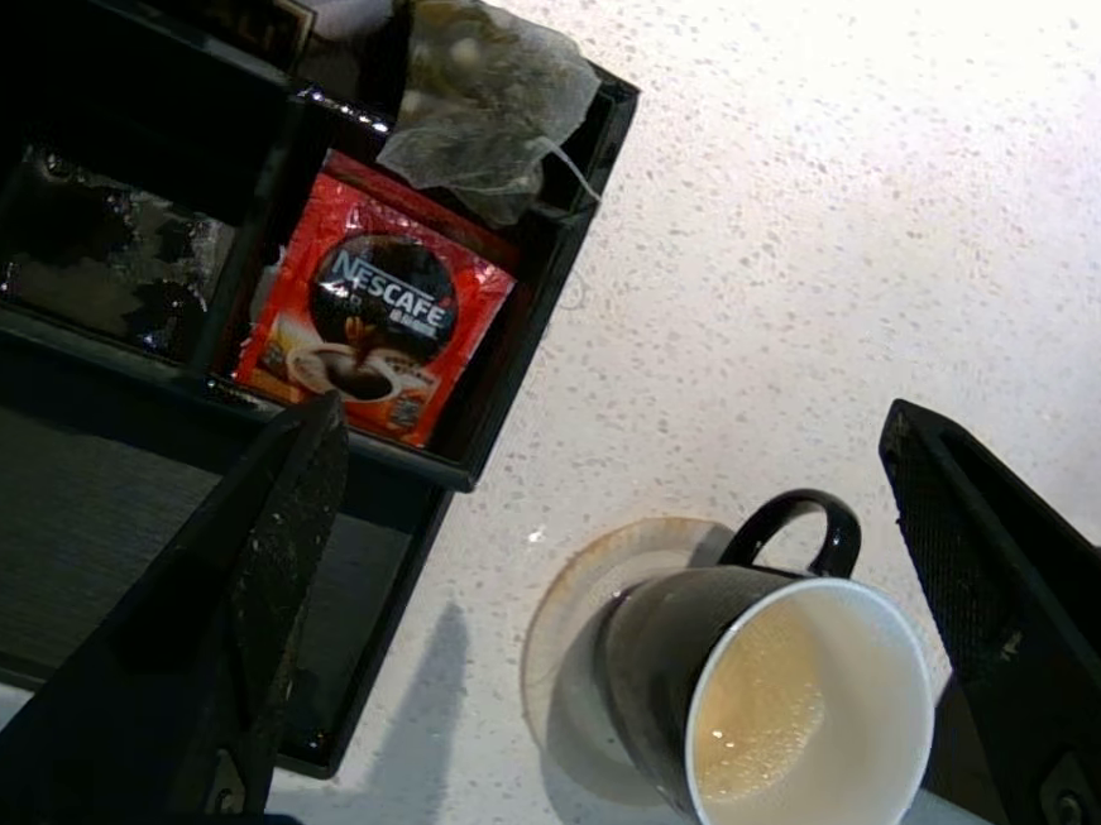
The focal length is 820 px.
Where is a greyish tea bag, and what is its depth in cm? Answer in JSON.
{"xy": [486, 113], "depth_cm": 20.7}
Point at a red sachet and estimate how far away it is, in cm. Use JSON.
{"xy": [377, 324], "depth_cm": 25.4}
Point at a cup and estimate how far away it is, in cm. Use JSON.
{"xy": [788, 720], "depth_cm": 28.9}
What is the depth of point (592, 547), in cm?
32.9
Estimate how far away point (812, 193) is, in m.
0.363
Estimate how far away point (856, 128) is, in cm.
37.3
